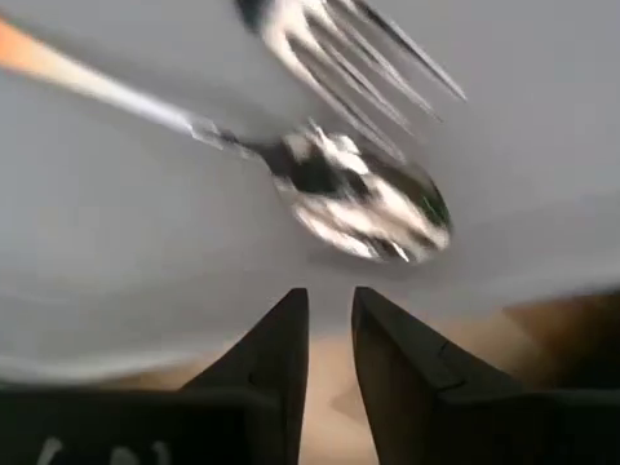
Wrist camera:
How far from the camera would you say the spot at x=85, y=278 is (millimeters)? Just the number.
144
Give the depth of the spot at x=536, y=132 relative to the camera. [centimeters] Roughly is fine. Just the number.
13
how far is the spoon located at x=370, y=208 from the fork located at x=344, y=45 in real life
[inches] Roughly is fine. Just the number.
2
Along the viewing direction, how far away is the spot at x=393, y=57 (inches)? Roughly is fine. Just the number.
5
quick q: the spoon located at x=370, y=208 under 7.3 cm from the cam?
No.
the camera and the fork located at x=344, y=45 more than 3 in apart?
Yes.
